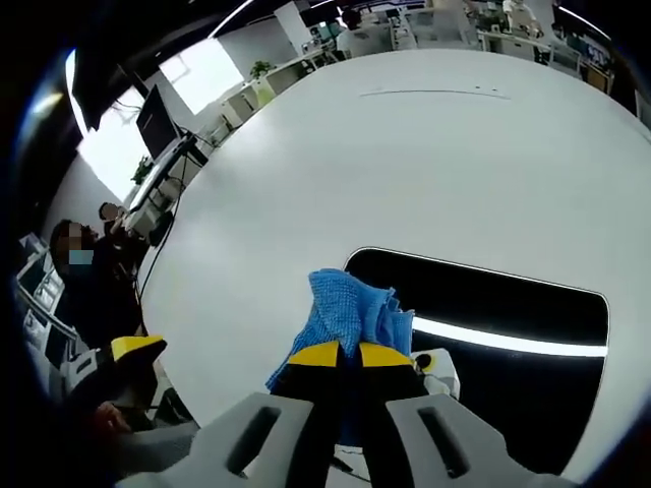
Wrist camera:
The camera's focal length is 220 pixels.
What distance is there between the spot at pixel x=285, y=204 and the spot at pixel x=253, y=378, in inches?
7.5 inches
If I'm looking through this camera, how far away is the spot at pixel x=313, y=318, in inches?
4.5 inches
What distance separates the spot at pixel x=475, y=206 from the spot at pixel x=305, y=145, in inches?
10.5 inches
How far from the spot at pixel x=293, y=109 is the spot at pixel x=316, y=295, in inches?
21.5 inches
